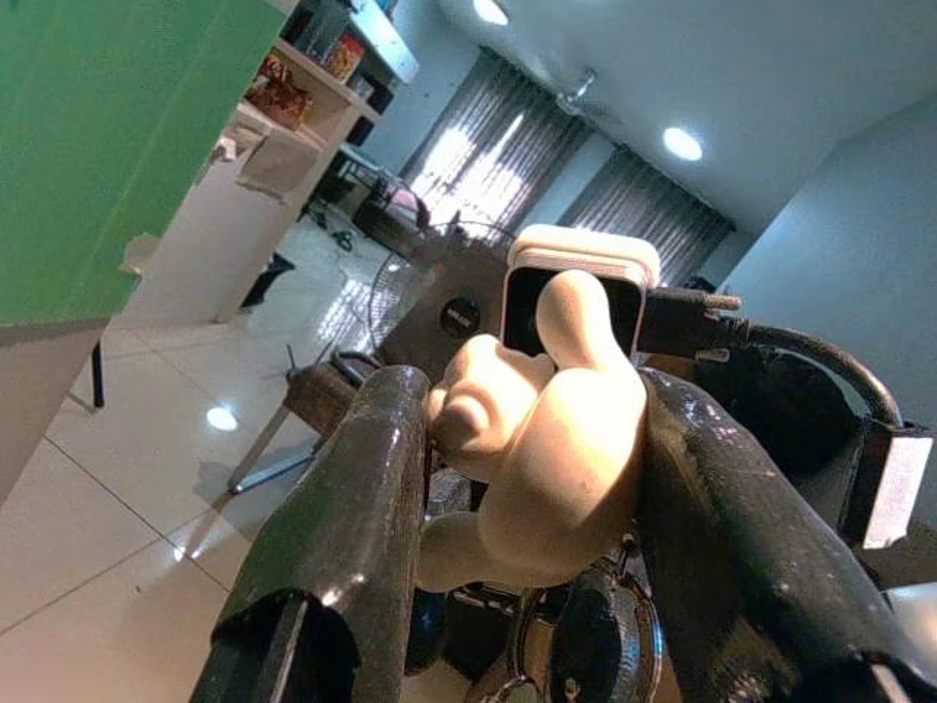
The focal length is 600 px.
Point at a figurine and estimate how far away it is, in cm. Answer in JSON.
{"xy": [539, 425], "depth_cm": 8.6}
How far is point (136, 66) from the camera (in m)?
0.42
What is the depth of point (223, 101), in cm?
51.9
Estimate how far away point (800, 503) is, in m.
0.07
